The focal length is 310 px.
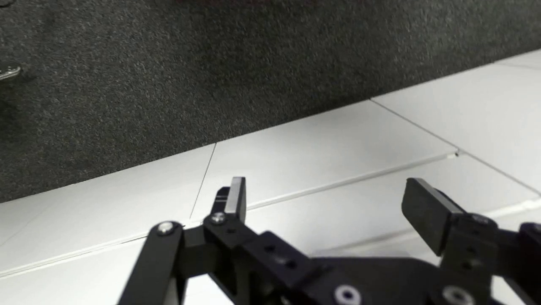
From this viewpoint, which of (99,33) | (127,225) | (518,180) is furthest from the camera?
(99,33)

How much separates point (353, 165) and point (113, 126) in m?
0.992

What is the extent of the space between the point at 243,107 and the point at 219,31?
294 millimetres

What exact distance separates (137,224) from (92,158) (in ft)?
2.270

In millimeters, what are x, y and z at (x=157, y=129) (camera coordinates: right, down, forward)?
(-467, -100, 1276)

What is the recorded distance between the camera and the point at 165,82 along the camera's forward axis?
1.182 m

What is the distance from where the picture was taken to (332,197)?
0.645m

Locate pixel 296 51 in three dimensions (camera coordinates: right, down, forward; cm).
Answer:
(9.4, -37.7, 113.2)

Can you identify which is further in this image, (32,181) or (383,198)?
(32,181)

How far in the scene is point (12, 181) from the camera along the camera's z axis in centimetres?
135.5

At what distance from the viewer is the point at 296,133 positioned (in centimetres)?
110.7

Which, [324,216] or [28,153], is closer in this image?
[324,216]

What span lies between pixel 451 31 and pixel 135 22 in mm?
1119

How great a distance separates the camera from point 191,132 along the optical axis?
1286 millimetres

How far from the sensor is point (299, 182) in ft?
2.468

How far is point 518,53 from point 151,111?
1.415 meters

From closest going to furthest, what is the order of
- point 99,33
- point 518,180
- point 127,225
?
point 518,180 < point 127,225 < point 99,33

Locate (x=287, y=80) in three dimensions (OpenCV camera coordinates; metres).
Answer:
(0.062, -0.281, 1.185)

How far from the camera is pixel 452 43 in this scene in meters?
1.129

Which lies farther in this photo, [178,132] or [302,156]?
[178,132]

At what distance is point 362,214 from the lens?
0.558 metres

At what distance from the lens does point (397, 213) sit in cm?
53.0

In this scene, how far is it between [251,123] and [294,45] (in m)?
0.349
